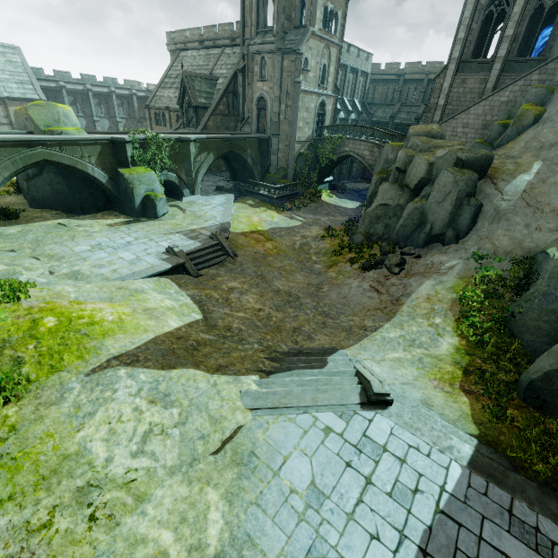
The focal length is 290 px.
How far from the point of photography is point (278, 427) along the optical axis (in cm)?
750

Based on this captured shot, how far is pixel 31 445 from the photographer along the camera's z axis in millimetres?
6080

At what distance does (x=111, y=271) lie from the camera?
545 inches

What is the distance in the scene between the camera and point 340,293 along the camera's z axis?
15.6 meters

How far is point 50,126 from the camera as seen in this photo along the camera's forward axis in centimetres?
1879

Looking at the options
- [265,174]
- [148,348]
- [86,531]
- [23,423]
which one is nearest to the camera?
[86,531]

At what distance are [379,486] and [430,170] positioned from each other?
16.1 metres

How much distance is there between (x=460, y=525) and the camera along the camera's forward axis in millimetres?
5899

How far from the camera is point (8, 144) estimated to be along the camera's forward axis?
15.6 m

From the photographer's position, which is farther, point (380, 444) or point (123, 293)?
point (123, 293)

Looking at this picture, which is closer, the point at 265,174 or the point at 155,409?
the point at 155,409

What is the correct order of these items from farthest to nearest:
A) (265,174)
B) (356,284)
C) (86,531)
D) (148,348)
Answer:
(265,174) > (356,284) > (148,348) > (86,531)

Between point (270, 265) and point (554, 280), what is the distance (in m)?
12.7

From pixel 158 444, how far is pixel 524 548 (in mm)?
7847

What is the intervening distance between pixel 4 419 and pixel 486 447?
1159 centimetres

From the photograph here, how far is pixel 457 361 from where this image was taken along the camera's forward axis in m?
10.5

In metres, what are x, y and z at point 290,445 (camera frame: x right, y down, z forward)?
(0.28, 4.12, 7.12)

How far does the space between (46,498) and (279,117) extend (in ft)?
107

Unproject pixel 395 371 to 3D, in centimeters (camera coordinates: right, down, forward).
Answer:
(422, 337, 1037)

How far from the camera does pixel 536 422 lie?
7.70 m

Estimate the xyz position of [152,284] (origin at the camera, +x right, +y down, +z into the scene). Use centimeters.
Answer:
(-584, 27, 1329)

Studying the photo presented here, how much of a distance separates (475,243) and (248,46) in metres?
28.8

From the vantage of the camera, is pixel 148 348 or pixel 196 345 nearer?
pixel 148 348
